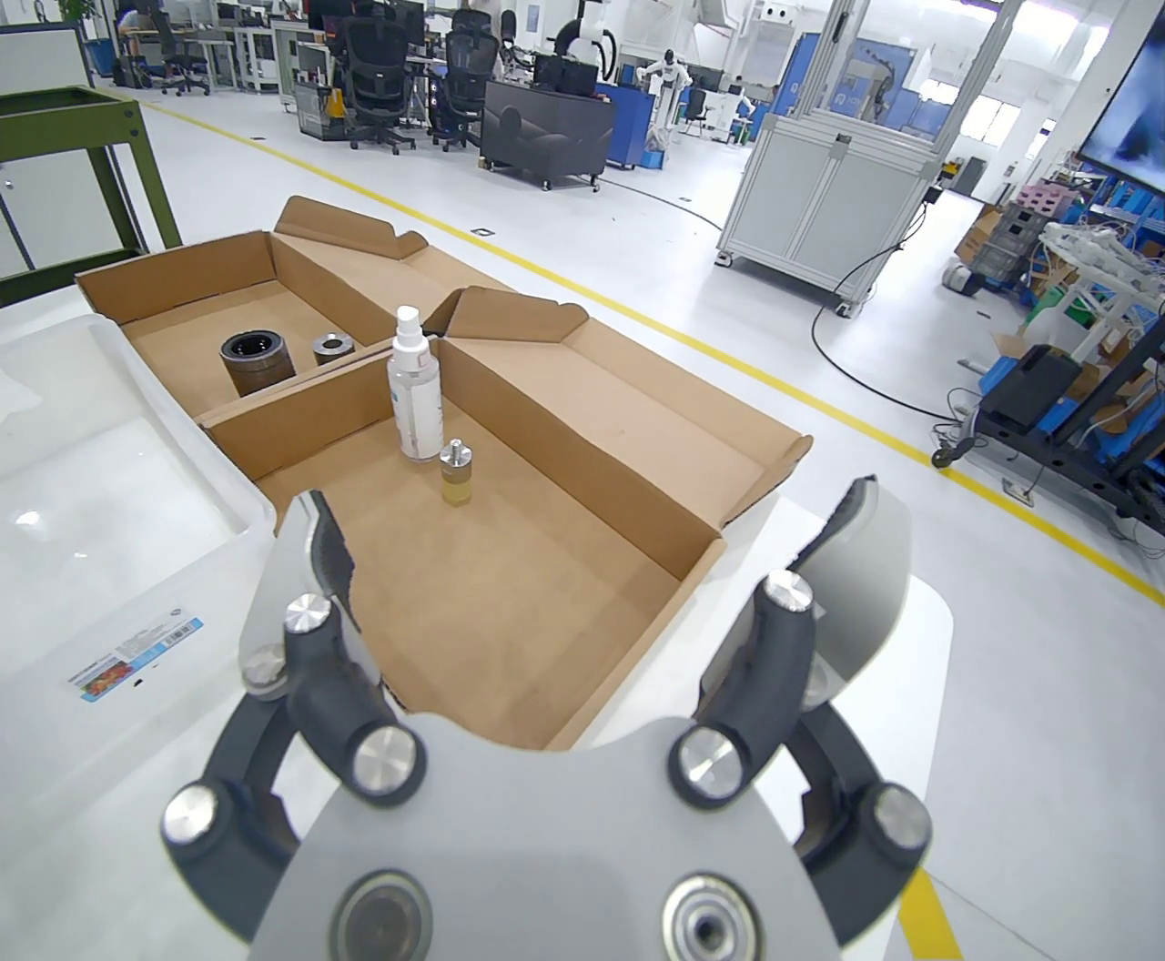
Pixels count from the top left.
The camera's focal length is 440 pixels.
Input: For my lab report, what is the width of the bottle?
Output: 1.6 inches.
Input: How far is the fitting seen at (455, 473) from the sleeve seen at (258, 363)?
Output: 7.9 inches.
